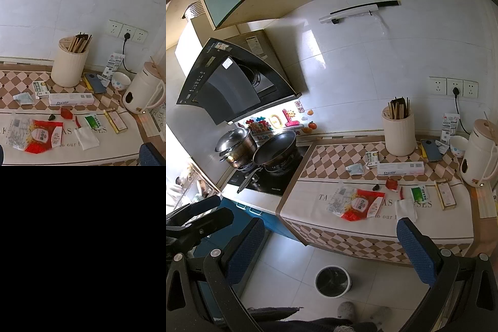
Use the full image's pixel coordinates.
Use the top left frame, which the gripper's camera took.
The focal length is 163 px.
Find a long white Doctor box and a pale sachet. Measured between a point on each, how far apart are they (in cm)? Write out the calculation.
Long white Doctor box: at (71, 99), depth ≈ 73.8 cm
Pale sachet: at (23, 98), depth ≈ 71.0 cm
Difference across the image ≈ 21.3 cm
Depth difference = 73.8 - 71.0 = 2.8 cm
Straight-line distance = √(difference across the image² + depth difference²) = √(21.3² + 2.8²) = 21.5 cm
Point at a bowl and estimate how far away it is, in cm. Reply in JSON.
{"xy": [120, 80], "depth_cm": 88.5}
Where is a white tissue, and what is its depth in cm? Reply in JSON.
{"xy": [87, 141], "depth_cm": 62.4}
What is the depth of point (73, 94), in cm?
76.1
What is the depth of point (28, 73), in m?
0.839
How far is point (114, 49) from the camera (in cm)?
89.4
